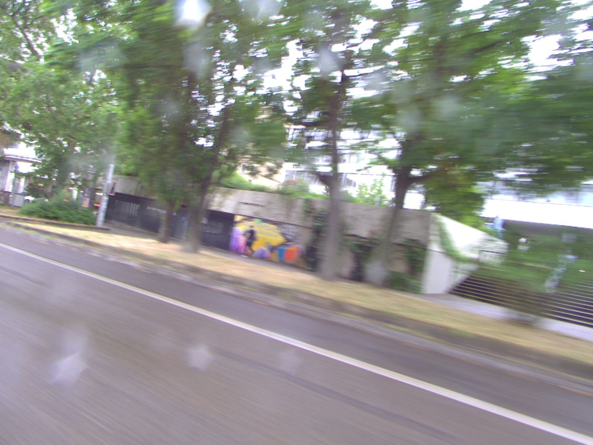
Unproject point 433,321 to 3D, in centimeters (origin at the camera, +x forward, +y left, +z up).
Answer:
(706, -259, -181)

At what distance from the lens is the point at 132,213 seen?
110 ft

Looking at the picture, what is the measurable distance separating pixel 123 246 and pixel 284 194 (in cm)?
1088

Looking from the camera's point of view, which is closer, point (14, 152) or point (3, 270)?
point (3, 270)

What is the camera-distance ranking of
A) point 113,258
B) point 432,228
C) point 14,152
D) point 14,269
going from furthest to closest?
point 14,152 → point 432,228 → point 113,258 → point 14,269

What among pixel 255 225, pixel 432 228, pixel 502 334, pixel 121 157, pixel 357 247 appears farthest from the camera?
pixel 255 225

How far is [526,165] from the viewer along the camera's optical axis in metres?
9.36

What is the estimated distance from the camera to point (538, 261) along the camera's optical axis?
6.69 m

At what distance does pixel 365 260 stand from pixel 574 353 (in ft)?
36.5

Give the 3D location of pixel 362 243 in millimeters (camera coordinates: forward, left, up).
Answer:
(17286, -3073, -959)

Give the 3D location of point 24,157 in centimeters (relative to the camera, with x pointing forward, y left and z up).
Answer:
(3748, 2884, 664)

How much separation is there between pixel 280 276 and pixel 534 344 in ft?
20.0

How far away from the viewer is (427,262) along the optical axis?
15648 millimetres

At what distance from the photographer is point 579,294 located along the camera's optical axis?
6.89 metres

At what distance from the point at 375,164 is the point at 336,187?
10.4 m

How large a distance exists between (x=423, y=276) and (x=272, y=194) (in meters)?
9.75

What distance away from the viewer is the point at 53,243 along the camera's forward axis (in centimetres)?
1231

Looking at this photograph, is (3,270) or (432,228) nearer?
(3,270)

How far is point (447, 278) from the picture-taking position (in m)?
17.1

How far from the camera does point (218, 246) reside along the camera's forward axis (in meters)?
24.6

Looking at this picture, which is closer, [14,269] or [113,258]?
[14,269]

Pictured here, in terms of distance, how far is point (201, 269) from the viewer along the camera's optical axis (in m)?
9.79

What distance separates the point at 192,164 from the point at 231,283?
7.00m
